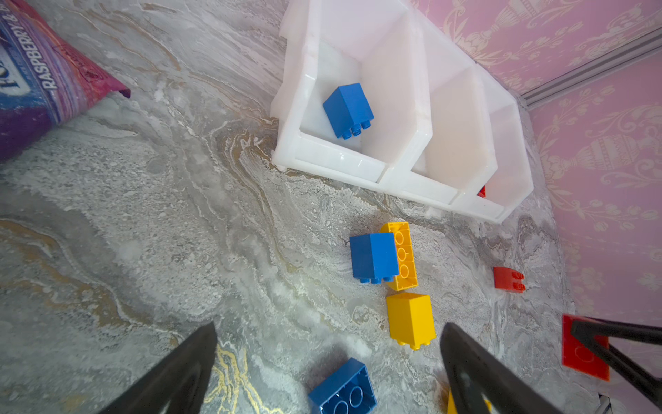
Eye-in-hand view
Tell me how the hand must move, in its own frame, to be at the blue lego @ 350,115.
Right: 2.2 centimetres / up: 5.7 centimetres / forward: 17.7 centimetres.
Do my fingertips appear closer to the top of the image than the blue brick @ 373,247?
No.
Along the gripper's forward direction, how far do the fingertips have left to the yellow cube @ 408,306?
9.6 centimetres.
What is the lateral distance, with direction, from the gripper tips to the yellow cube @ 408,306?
Right: 7.7 centimetres.
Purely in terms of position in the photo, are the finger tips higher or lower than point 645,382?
Higher.
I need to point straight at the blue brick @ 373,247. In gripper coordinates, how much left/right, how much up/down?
Right: 4.1 centimetres / down: 4.2 centimetres.
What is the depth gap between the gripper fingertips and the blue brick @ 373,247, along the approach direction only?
11.1 centimetres.
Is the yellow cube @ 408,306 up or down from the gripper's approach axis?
Down.
